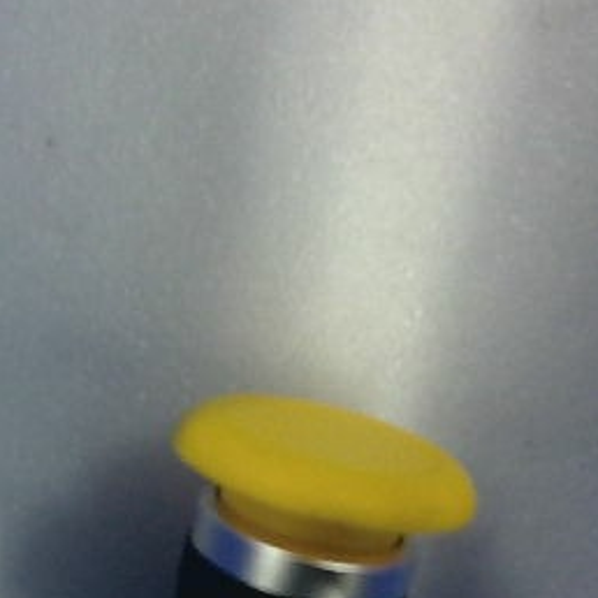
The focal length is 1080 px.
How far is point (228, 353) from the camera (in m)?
0.16
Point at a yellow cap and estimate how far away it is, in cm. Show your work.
Pixel: (316, 478)
Endpoints: (176, 432), (460, 526)
Size in pixels = √((460 − 176)² + (526 − 432)²) = 299 px
Real size ≈ 4.0 cm
Depth = focal length × real size ÷ size in pixels = 1080 × 4.0 ÷ 299 = 14.4 cm
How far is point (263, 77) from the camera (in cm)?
15.0
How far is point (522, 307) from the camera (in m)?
0.15
